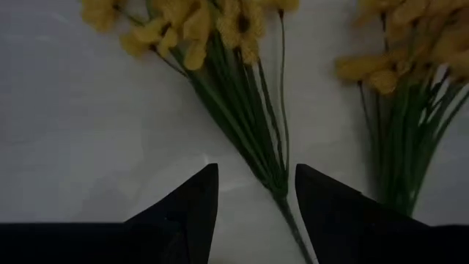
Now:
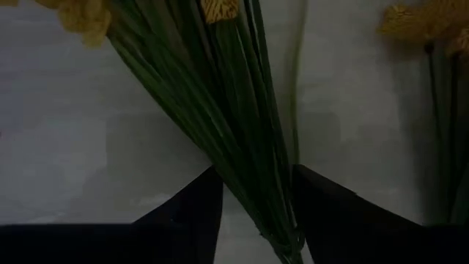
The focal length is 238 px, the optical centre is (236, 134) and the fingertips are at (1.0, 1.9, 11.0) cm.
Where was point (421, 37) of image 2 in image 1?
[354, 77]
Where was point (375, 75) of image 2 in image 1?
[332, 97]
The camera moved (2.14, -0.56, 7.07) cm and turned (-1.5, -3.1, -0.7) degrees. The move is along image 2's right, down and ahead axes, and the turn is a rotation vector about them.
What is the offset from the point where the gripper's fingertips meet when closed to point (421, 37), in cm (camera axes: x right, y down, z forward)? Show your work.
Match in image 1: (354, 77)
Lens distortion: small
With the camera's turn undone = (354, 77) rotated by (1.5, 3.1, 0.7) degrees = (372, 70)
Shift in x = 372 - 421 = -49 px
Pixels from centre = 372 - 236 = 136 px
Depth = (focal length * move right - pixels from centre * move ahead) / shift = (238 * 2.14 - 136 * 7.07) / (-49) = (509.32 - 961.52) / (-49) = -452.2 / (-49) = 9.2 cm
Right of the camera = (x - centre x) * depth / focal length = (421 - 236) * 9.2 / 238 = 7.2 cm
Down from the camera = (y - centre y) * depth / focal length = (37 - 134) * 9.2 / 238 = -3.7 cm
Offset = (right, down, depth) - fingertips = (7.2, -3.7, 9.2) - (1.0, 1.9, 11.0) = (6.2, -5.6, -1.8) cm
If I closed now, would that point be between the fingertips? no
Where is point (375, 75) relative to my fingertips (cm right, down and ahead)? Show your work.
Match in image 1: (332, 97)
Lens distortion: small
With the camera's turn undone = (332, 97) rotated by (1.5, 3.1, 0.7) degrees = (348, 91)
Shift in x = 348 - 375 = -27 px
Pixels from centre = 348 - 236 = 112 px
Depth = (focal length * move right - pixels from centre * move ahead) / shift = (238 * 2.14 - 112 * 7.07) / (-27) = (509.32 - 791.84) / (-27) = -282.52 / (-27) = 10.5 cm
Right of the camera = (x - centre x) * depth / focal length = (375 - 236) * 10.5 / 238 = 6.1 cm
Down from the camera = (y - centre y) * depth / focal length = (75 - 134) * 10.5 / 238 = -2.6 cm
Offset = (right, down, depth) - fingertips = (6.1, -2.6, 10.5) - (1.0, 1.9, 11.0) = (5.1, -4.5, -0.5) cm
If I closed now, would that point be between the fingertips? no
